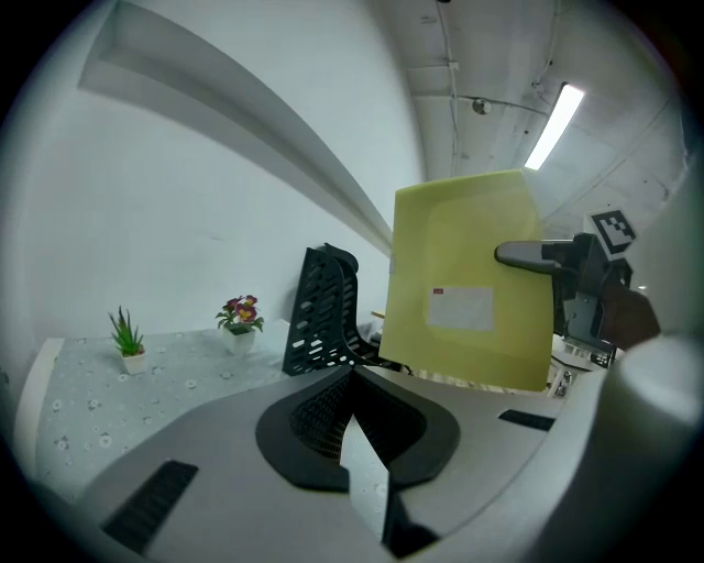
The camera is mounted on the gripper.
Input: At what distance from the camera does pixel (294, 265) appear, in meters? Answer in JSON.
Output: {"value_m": 0.750}
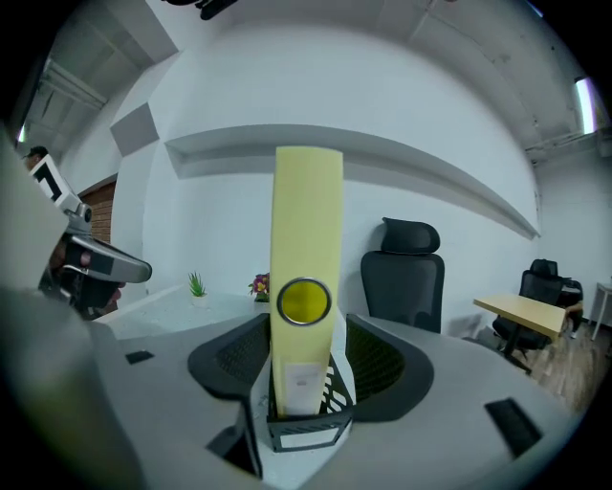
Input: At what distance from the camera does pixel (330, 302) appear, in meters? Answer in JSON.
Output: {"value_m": 0.087}
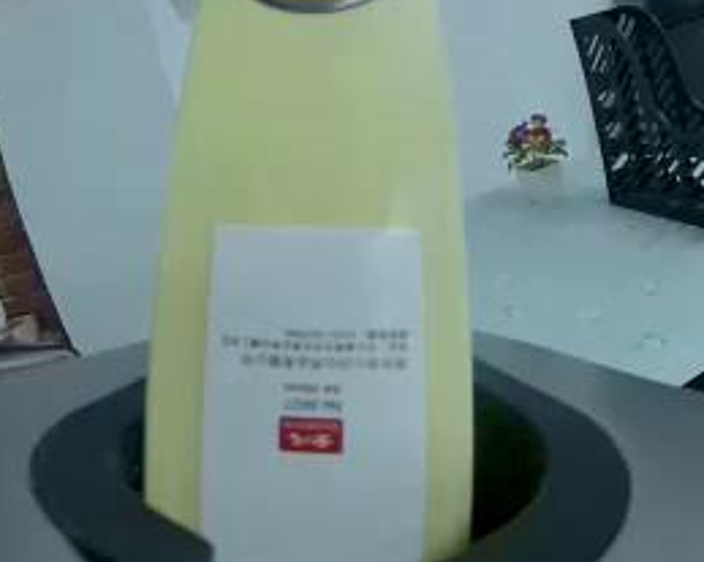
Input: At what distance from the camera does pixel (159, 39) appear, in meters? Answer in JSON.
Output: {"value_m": 0.601}
